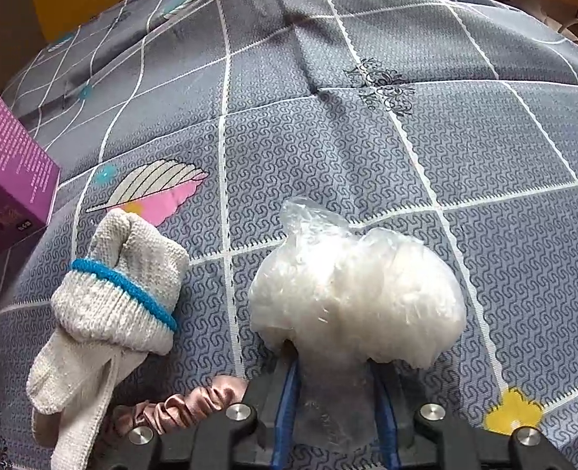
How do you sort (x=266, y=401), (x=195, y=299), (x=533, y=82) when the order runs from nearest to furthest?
(x=266, y=401) < (x=195, y=299) < (x=533, y=82)

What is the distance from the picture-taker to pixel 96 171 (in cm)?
20.9

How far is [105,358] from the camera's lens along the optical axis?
0.10 m

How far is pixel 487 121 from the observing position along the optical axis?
169 millimetres

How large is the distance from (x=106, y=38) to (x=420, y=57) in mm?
465

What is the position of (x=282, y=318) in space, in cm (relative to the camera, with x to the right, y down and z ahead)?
(-0.2, 2.7, 10.1)

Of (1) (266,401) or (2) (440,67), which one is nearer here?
(1) (266,401)

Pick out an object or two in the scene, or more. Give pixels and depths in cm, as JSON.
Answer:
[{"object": "grey gloves", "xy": [104, 313], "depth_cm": 9.5}, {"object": "bedsheet", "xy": [526, 150], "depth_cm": 15.4}]

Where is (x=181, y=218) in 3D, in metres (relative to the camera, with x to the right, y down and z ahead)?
(-0.059, -0.010, 0.170)

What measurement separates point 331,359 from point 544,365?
93 mm

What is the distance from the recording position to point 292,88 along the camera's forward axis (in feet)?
0.70

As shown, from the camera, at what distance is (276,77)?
224 mm

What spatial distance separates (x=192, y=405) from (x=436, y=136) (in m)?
0.18

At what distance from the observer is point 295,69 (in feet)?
0.74

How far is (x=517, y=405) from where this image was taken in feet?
0.29

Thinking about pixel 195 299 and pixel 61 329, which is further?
pixel 195 299

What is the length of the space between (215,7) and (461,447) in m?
0.39

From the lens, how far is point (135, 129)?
229mm
